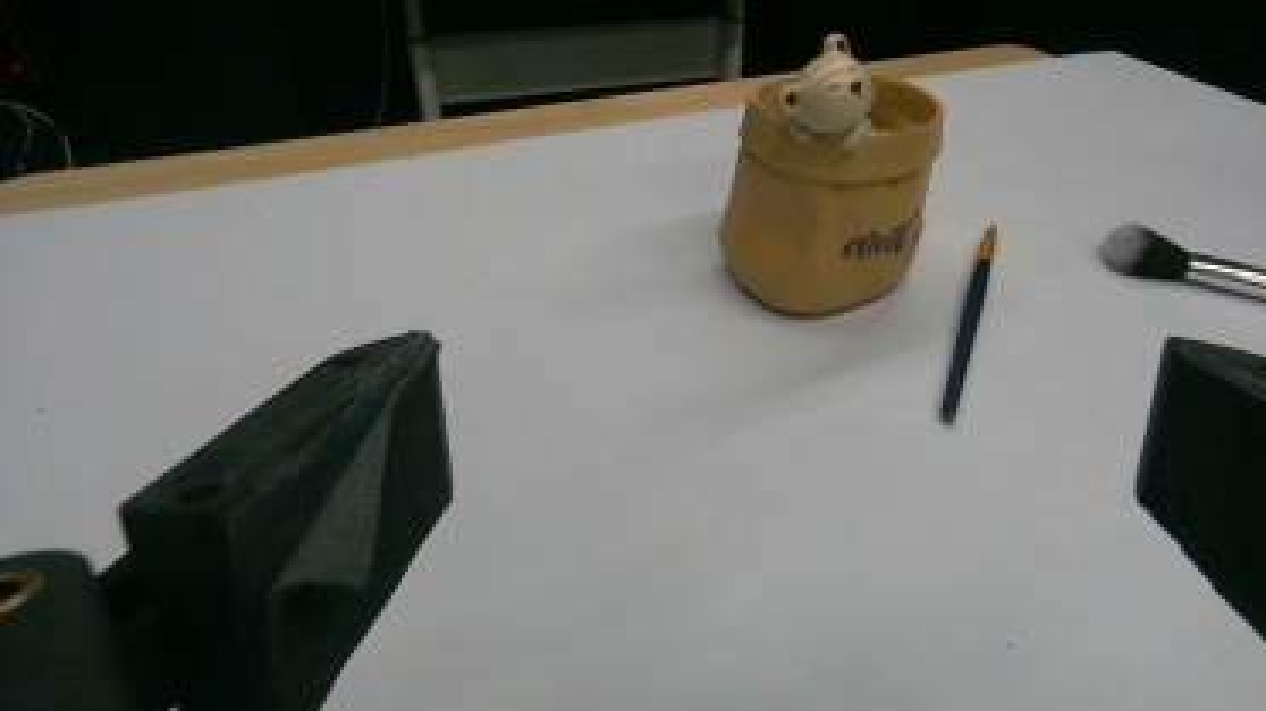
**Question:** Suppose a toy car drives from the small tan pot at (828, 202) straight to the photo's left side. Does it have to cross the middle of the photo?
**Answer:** Yes

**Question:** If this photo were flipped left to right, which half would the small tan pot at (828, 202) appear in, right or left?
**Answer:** Left

